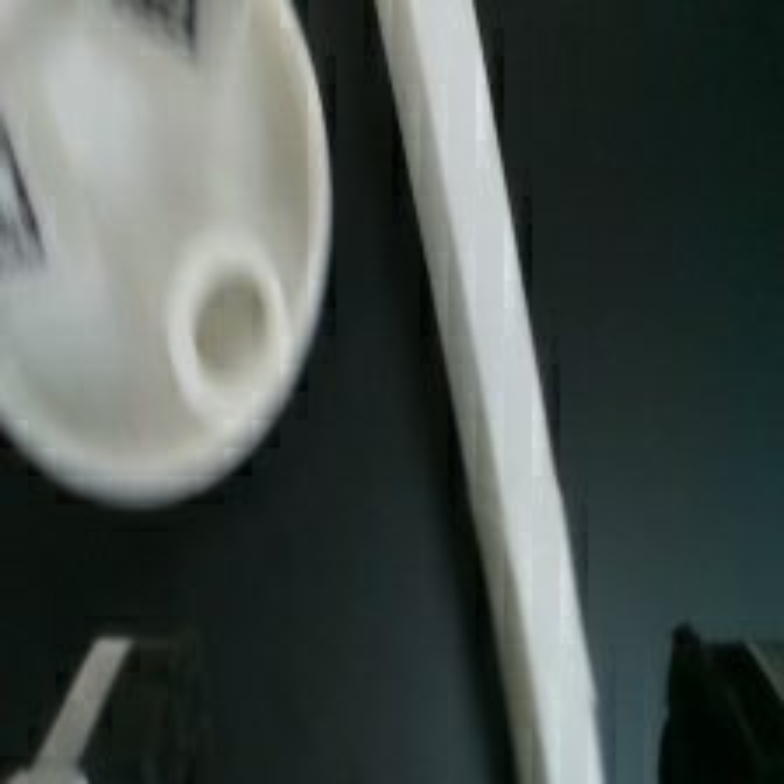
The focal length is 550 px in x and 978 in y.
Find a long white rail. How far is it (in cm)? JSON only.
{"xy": [484, 386], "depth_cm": 18.3}
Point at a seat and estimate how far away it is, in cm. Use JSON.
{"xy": [141, 211], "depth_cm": 16.9}
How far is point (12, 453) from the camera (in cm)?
16.9
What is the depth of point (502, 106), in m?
0.211
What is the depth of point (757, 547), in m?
0.264
